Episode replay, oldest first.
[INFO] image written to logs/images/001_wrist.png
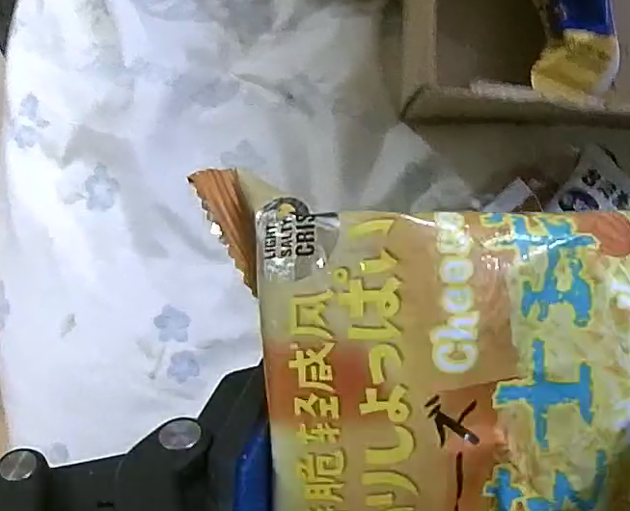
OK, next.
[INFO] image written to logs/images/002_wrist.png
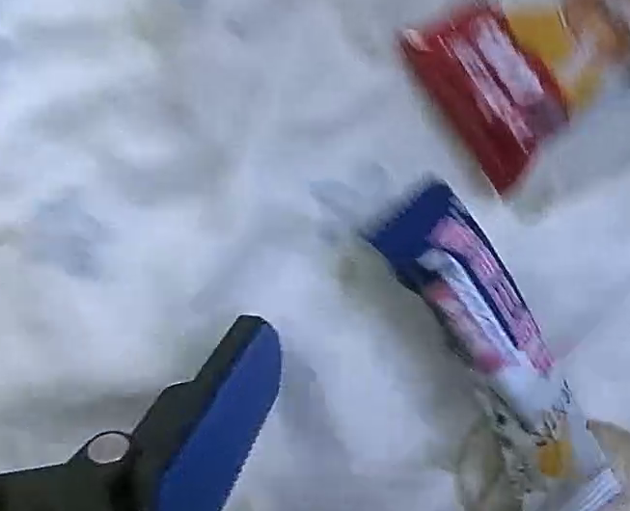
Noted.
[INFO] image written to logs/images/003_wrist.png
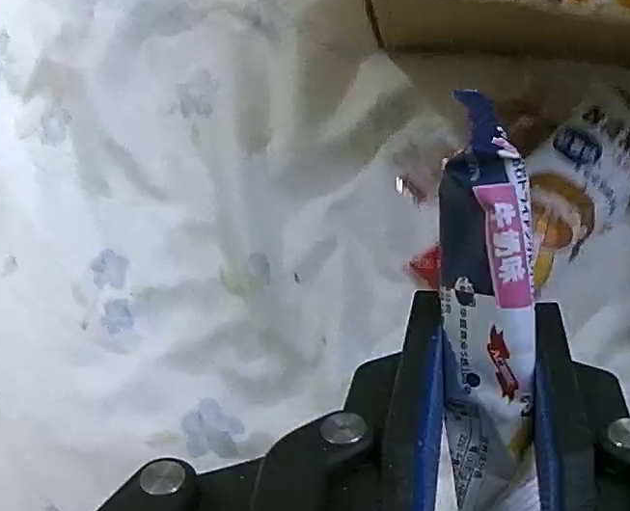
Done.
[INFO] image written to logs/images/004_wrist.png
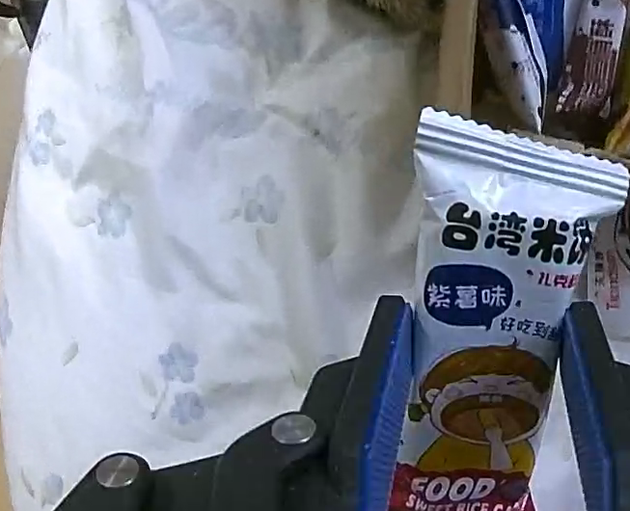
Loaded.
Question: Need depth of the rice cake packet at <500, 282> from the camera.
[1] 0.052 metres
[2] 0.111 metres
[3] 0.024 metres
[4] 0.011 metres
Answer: [2] 0.111 metres

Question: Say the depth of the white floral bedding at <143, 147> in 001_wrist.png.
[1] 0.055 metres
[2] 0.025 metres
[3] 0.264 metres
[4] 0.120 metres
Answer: [3] 0.264 metres

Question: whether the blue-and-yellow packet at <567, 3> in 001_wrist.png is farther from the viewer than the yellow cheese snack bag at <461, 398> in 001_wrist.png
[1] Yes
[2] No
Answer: [1] Yes

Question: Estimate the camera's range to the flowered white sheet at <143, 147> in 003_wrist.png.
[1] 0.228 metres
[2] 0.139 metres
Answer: [1] 0.228 metres

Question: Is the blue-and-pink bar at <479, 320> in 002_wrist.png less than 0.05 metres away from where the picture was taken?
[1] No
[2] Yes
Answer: [1] No

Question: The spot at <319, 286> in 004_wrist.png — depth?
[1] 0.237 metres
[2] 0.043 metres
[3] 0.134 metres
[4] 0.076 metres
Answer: [1] 0.237 metres

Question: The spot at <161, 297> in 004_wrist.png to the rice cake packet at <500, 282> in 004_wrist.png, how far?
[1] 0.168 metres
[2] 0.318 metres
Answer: [1] 0.168 metres

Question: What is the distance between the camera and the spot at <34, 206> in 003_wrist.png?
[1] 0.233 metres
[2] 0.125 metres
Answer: [1] 0.233 metres

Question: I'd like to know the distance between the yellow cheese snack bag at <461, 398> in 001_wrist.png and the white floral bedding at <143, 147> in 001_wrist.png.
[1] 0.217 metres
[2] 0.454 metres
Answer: [1] 0.217 metres

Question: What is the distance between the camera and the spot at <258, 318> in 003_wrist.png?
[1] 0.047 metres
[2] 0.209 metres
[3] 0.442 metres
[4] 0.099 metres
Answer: [2] 0.209 metres

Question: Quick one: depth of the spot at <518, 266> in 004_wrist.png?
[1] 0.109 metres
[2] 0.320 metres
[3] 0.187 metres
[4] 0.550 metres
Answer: [1] 0.109 metres

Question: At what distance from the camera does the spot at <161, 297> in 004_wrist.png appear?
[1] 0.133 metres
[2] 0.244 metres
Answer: [2] 0.244 metres

